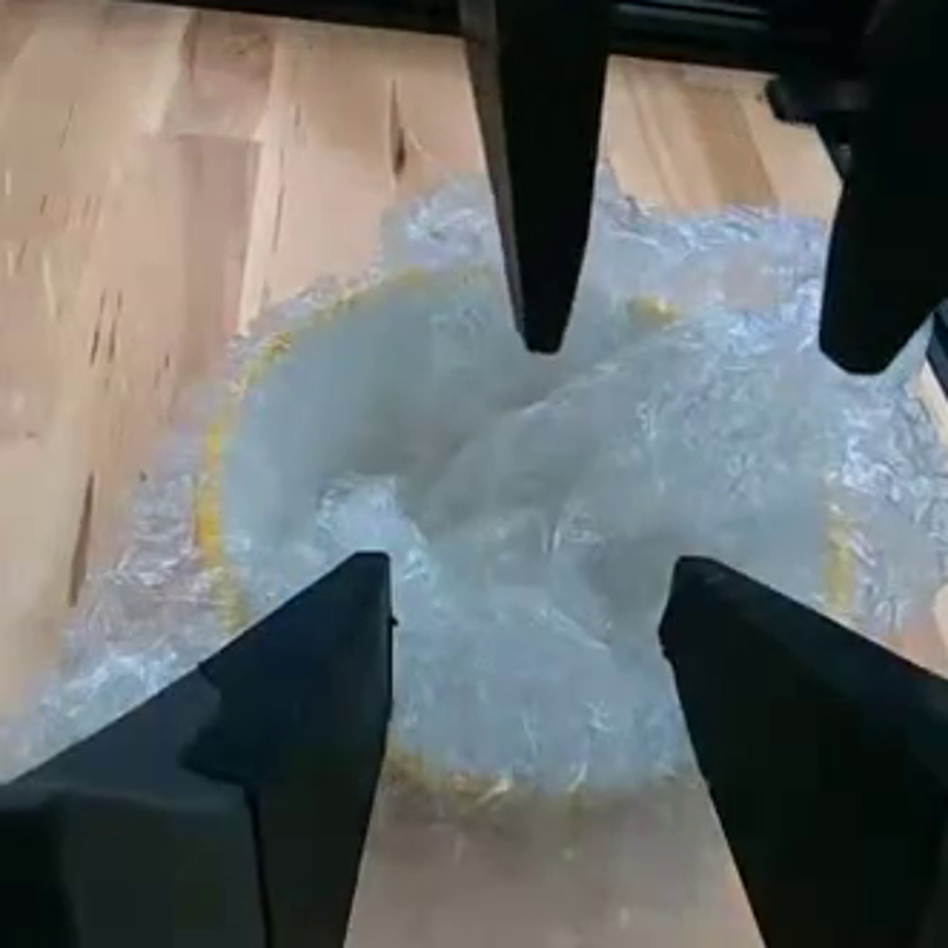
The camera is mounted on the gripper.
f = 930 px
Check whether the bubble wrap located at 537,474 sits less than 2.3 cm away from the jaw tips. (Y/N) N
